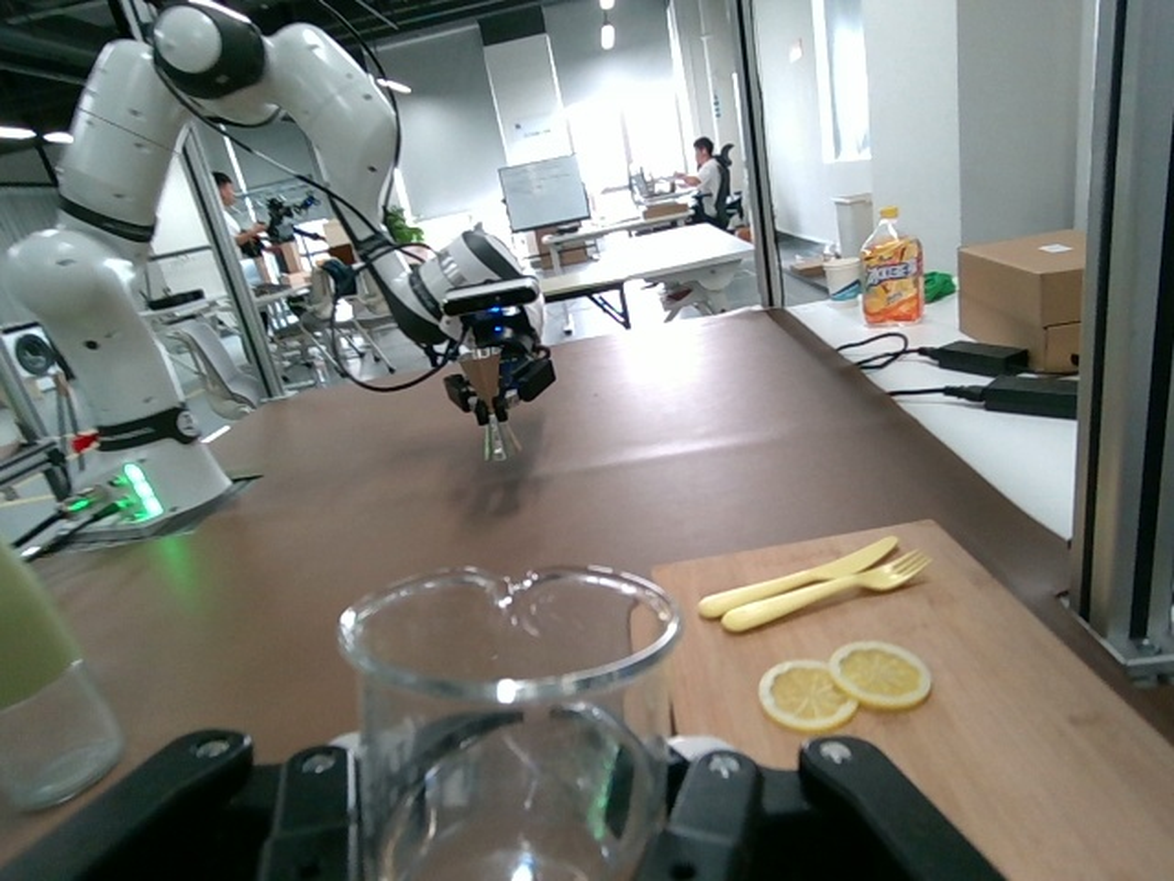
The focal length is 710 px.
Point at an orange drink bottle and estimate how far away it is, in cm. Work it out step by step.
Location: (890, 252)
Endpoints: (863, 266), (921, 266)
Apparent size = 921 - 863 = 58 px
Actual size: about 9.6 cm
Depth = focal length * actual size / apparent size = 710 * 9.6 / 58 = 117.5 cm
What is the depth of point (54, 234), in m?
0.836
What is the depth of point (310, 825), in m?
0.095
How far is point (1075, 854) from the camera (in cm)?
30.6
